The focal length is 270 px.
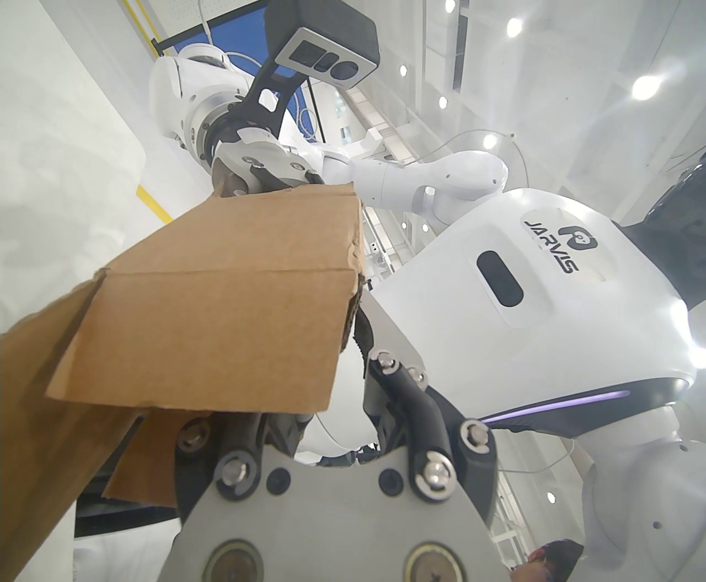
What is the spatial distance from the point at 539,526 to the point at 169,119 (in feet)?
20.684

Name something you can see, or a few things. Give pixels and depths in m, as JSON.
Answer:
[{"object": "carton", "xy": [221, 309], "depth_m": 0.072}]

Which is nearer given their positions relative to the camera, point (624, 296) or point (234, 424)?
point (234, 424)

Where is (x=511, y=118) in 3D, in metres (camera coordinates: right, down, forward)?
(2.769, -2.829, 4.002)

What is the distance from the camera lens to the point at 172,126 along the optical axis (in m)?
0.239

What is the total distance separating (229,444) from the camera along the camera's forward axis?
6.3cm

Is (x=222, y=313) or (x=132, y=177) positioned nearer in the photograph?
(x=222, y=313)

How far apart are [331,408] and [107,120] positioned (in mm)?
586

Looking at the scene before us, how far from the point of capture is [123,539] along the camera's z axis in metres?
0.414

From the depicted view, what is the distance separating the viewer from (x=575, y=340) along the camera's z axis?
8.52 inches

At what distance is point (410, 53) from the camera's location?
479.8 centimetres

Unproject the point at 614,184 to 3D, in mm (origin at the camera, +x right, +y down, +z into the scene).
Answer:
(3625, -1456, 3166)

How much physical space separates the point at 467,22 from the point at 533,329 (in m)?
5.910

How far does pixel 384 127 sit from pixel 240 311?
7.052m

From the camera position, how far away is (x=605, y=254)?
0.754 ft

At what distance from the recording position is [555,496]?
3.780m

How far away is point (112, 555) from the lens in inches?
15.05

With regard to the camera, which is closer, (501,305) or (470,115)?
(501,305)
